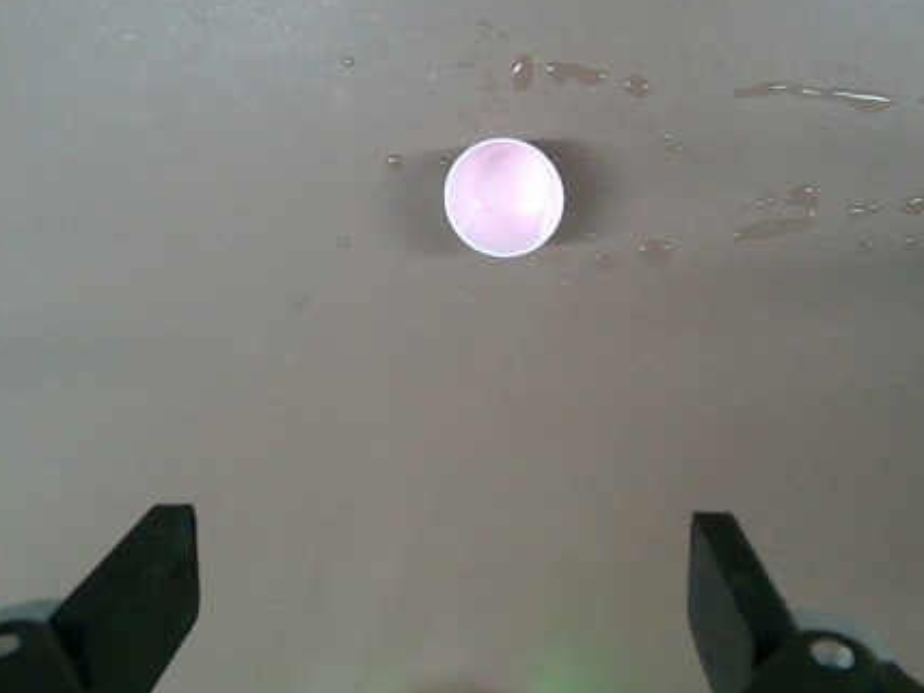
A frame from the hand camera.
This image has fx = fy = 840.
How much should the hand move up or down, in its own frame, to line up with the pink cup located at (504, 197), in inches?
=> up by 2.2 in
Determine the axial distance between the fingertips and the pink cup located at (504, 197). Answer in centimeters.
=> about 40.3 cm
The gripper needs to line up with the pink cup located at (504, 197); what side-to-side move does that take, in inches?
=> right by 0.5 in
